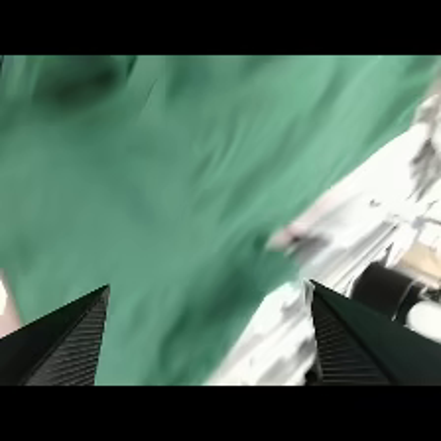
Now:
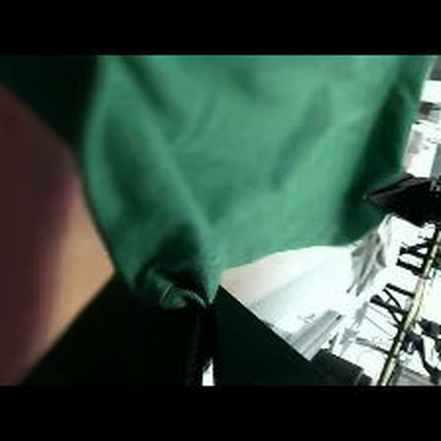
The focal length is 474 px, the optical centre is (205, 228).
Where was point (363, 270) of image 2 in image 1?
[424, 177]
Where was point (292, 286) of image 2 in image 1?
[340, 210]
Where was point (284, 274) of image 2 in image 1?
[330, 203]
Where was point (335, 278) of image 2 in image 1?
[390, 192]
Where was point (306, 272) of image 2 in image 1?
[355, 195]
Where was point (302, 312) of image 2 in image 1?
[352, 230]
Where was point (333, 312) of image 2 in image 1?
[390, 221]
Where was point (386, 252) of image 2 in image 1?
out of view
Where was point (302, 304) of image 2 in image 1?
[352, 224]
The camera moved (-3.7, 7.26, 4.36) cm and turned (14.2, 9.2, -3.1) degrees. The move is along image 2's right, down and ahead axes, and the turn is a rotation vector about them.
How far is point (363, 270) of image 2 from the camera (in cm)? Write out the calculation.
In image 1: (424, 177)
Lens distortion: small
Without the rotation = (424, 177) rotated by (-14.2, -9.2, 3.1) degrees = (337, 304)
Disparity in y = 304 - 270 = 34 px
Pixels from centre = 304 - 228 = 76 px
Depth = (focal length × move down - pixels from centre × move ahead) / disparity = (474 × 7.26 - 76 × 4.36) / 34 = (3441.24 - 331.36) / 34 = 3109.88 / 34 = 91.5 cm
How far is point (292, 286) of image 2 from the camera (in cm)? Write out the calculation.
In image 1: (340, 210)
Lens distortion: small
Without the rotation = (340, 210) rotated by (-14.2, -9.2, 3.1) degrees = (260, 333)
Disparity in y = 333 - 286 = 47 px
Pixels from centre = 333 - 228 = 105 px
Depth = (focal length × move down - pixels from centre × move ahead) / disparity = (474 × 7.26 - 105 × 4.36) / 47 = (3441.24 - 457.8) / 47 = 2983.44 / 47 = 63.5 cm
